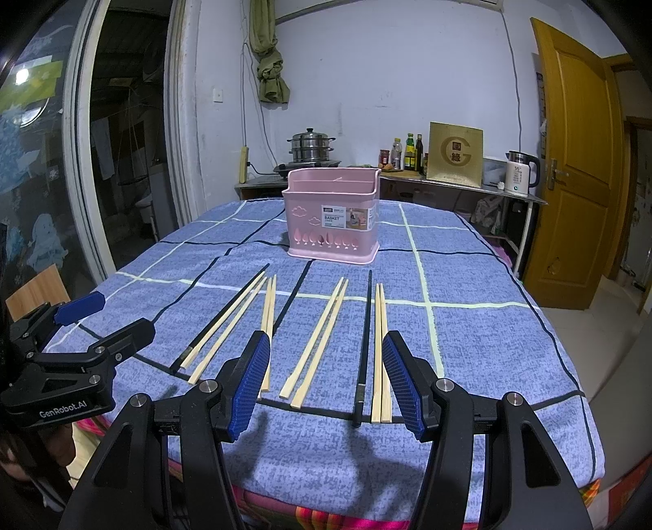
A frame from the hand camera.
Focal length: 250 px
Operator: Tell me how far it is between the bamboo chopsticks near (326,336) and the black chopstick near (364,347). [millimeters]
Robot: 40 millimeters
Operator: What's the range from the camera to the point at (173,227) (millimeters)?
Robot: 1688 millimeters
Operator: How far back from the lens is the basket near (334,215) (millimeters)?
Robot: 366 millimeters
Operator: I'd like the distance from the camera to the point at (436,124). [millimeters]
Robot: 1001 millimeters
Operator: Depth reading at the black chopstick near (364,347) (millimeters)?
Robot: 234 millimeters
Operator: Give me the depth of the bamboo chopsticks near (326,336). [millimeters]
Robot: 248 millimeters
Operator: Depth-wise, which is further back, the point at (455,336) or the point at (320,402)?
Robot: the point at (455,336)
